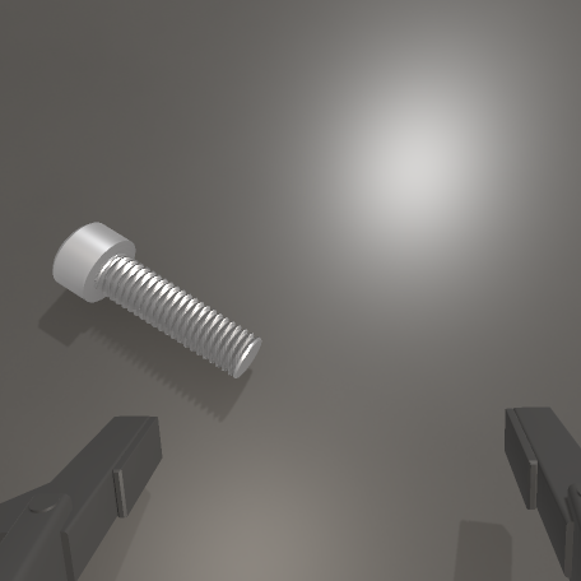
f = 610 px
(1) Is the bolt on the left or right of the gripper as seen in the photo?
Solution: left
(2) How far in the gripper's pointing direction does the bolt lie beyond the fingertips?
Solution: approximately 0.018 m
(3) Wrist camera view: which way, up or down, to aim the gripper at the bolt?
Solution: up
